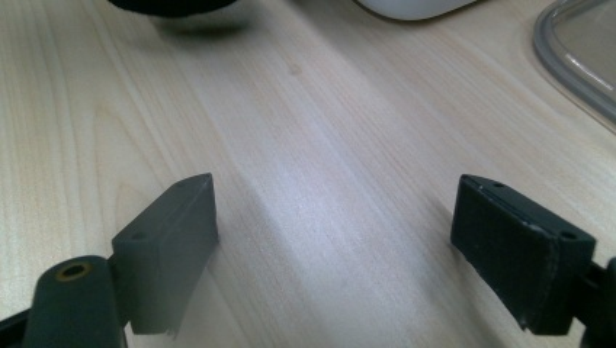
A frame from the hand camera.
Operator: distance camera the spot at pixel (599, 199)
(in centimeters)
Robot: About 10.9 centimeters from the camera.
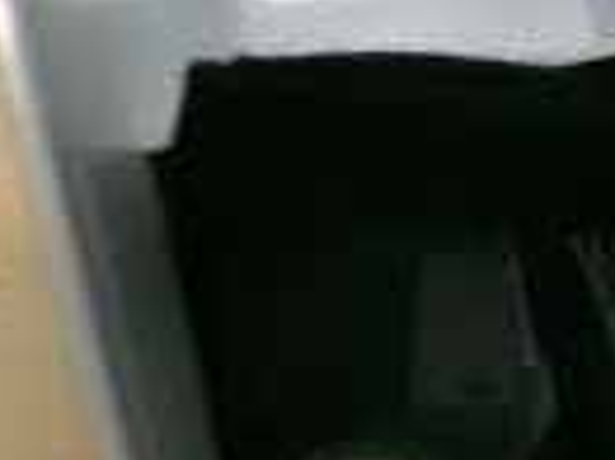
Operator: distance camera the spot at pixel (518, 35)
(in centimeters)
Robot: About 15.0 centimeters from the camera.
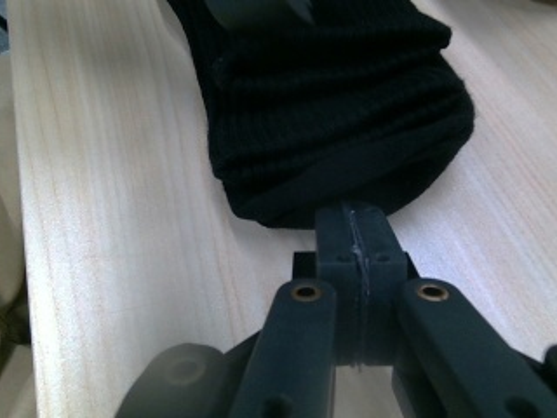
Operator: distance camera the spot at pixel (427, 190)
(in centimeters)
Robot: About 11.7 centimeters from the camera.
